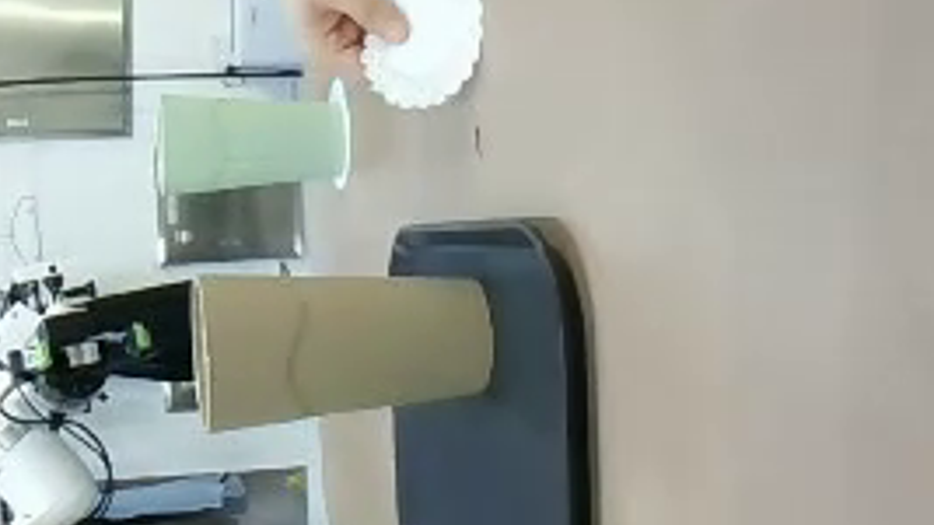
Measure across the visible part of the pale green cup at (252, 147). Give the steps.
Real size ≈ 7.1 cm
Edges: (249, 98), (255, 182)
Size in pixels = sqrt((255 - 249)^2 + (182 - 98)^2) = 84 px
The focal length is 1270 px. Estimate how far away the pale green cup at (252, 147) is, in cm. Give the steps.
Depth = focal length * real size / size in pixels = 1270 * 7.1 / 84 = 107.3 cm
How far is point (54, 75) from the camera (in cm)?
433.3
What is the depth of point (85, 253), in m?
4.316
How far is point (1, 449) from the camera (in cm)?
129.1
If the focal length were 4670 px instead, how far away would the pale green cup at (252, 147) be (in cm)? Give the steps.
Depth = focal length * real size / size in pixels = 4670 * 7.1 / 84 = 394.7 cm
